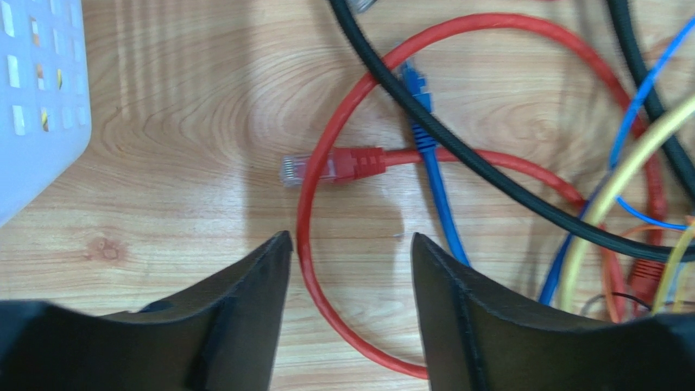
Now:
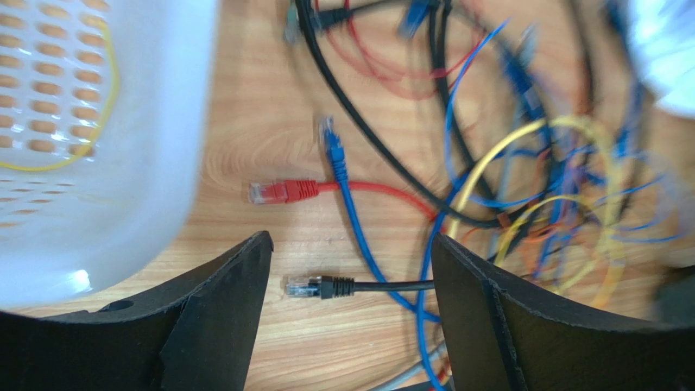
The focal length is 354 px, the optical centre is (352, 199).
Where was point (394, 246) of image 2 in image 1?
[502, 245]
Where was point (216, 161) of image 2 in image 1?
[227, 124]
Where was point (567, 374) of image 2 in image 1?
on the gripper
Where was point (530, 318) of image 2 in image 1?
on the gripper
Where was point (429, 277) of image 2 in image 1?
[554, 292]
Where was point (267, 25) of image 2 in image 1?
out of view
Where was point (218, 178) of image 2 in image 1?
[231, 150]
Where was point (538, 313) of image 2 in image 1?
on the gripper
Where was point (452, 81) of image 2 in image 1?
out of view
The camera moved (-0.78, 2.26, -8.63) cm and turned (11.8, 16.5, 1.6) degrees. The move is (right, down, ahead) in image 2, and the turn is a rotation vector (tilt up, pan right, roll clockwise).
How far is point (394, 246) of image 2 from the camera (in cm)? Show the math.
Same point in image 1: (502, 245)
Lens distortion: small
Without the rotation = (502, 245) rotated by (-11.8, -16.5, -1.6) degrees = (398, 313)
Shift in y = 313 - 246 = 67 px
Pixels from centre = 313 - 199 = 114 px
Depth = (focal length × move down - pixels from centre × move ahead) / shift = (354 × 2.26 - 114 × (-8.63)) / 67 = (800.04 - (-983.82)) / 67 = 1783.86 / 67 = 26.6 cm
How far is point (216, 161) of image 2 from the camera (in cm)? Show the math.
Same point in image 1: (227, 124)
Lens distortion: small
Without the rotation = (227, 124) rotated by (-11.8, -16.5, -1.6) degrees = (99, 198)
Shift in x = 99 - 216 = -117 px
Pixels from centre = 99 - 352 = -253 px
Depth = (focal length × move right - pixels from centre × move ahead) / shift = (354 × (-0.78) - (-253) × (-8.63)) / (-117) = (-276.12 - 2183.39) / (-117) = -2459.51 / (-117) = 21.0 cm
